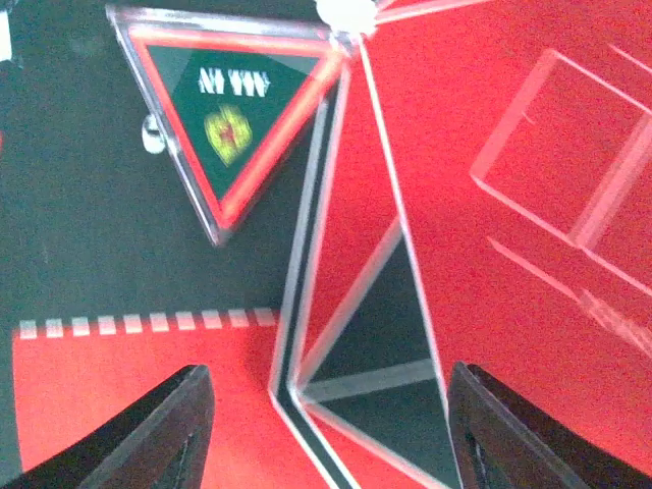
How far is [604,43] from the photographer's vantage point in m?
0.115

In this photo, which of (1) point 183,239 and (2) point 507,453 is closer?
(2) point 507,453

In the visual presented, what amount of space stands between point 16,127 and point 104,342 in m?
0.068

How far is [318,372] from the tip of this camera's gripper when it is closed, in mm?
18

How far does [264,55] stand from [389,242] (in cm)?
6.4

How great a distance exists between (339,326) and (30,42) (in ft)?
0.404

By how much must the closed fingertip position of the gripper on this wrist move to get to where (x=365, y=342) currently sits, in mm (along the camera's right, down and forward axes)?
(10, -6, 18)

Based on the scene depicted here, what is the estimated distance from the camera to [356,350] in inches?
4.44

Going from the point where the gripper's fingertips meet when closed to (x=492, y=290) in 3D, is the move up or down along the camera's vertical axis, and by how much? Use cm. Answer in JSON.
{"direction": "up", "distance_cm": 2.1}

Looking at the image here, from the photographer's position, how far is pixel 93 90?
4.54 inches

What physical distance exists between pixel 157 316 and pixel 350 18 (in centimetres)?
10.3

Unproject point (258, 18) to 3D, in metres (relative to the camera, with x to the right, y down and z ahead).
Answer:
(-0.019, -0.066, 0.115)

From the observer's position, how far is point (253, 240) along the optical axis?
11.4cm

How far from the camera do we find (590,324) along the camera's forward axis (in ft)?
0.369

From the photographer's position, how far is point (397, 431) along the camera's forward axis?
0.112 metres

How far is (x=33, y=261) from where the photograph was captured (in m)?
0.114

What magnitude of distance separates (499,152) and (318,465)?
10.3cm

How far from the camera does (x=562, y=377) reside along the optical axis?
0.368 feet

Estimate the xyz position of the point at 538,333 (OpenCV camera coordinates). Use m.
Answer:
(0.061, 0.025, 0.113)

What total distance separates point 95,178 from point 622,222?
15.3 cm

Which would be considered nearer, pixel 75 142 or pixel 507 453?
pixel 507 453

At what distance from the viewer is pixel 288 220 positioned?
11.4cm

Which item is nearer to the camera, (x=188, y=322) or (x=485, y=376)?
(x=485, y=376)

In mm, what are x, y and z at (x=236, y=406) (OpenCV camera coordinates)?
(-25, 46, 113)

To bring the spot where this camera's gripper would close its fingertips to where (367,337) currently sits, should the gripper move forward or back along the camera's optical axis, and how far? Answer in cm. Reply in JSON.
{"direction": "forward", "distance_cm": 1.8}
